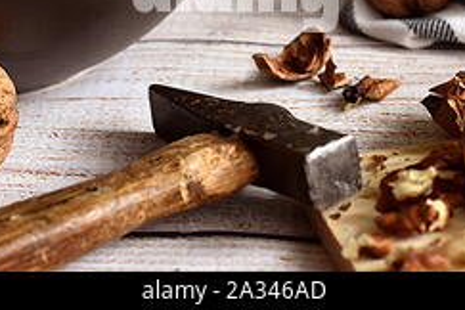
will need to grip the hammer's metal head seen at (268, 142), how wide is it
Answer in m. roughly 0.023 meters
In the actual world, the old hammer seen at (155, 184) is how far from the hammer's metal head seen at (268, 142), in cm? roughly 3.5 centimeters
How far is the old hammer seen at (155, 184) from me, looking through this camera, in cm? roughly 53.5 centimeters
